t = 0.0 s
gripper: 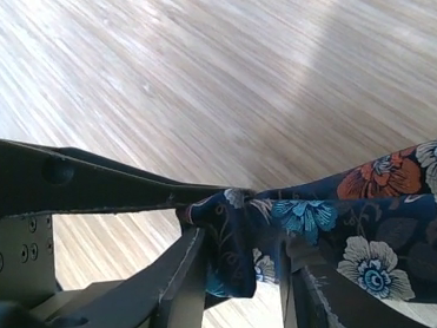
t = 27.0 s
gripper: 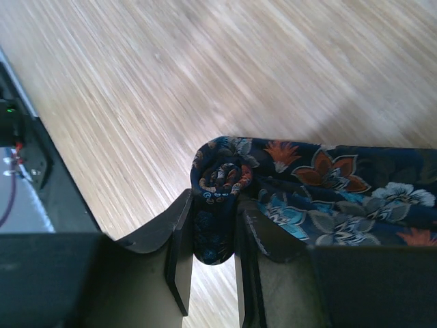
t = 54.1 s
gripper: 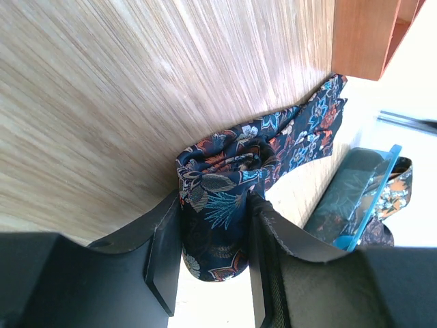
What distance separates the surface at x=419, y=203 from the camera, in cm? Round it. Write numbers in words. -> sixty-four centimetres
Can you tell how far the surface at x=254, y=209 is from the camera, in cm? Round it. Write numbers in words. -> eleven centimetres
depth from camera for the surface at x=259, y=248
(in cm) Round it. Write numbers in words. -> ten centimetres
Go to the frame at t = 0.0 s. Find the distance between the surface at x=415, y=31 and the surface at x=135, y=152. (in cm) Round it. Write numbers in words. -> sixteen centimetres
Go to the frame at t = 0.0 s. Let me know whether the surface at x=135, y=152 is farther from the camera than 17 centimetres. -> yep
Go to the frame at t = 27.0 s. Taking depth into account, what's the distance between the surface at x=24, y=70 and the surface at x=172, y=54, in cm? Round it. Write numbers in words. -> twenty-eight centimetres
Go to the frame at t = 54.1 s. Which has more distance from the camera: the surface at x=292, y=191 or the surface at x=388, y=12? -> the surface at x=292, y=191
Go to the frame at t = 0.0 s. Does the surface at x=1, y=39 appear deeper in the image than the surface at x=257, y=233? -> yep
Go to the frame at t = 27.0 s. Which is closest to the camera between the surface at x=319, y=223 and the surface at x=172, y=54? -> the surface at x=319, y=223
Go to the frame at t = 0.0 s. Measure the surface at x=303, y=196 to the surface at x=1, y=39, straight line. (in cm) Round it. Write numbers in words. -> thirty-two centimetres
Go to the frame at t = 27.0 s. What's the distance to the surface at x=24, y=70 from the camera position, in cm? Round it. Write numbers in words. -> thirty-five centimetres
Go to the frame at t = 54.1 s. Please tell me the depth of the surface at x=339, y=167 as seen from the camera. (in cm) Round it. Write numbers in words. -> fifty-three centimetres
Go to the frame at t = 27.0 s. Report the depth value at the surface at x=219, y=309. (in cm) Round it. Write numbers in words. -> twenty-one centimetres
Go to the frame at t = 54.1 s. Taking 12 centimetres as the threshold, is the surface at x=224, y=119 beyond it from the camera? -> yep
